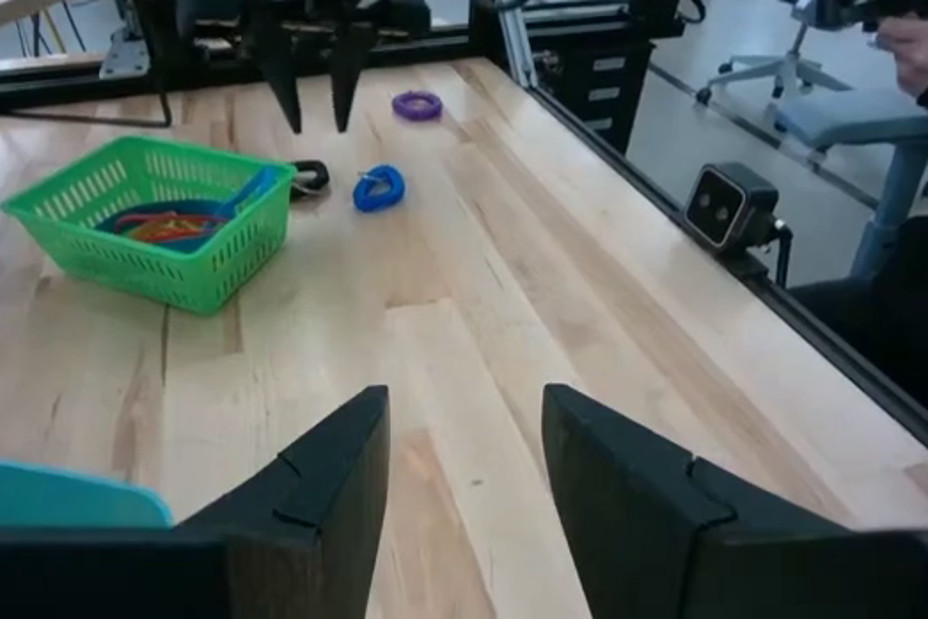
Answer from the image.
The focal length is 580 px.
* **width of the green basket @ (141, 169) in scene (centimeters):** 16.1
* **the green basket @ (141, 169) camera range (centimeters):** 43.1
